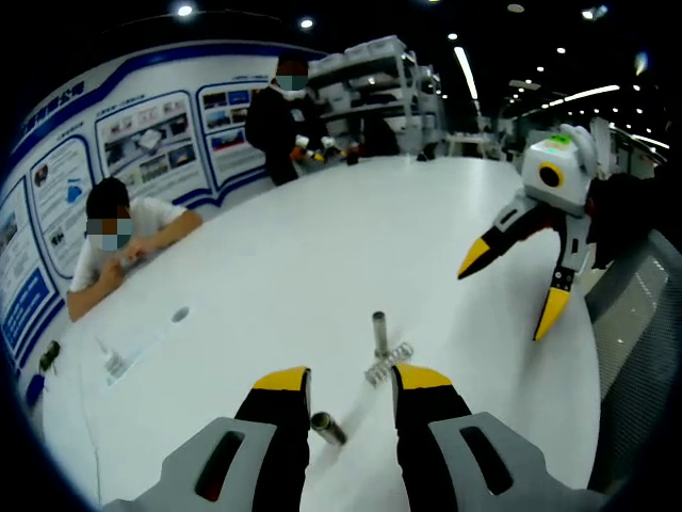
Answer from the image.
distance camera to the short pin at pixel (327, 430) (inches) = 4.6
pixel (294, 216) camera distance (inches) = 25.2
pixel (406, 131)–the short pin at pixel (327, 430) distance (inches) = 90.1
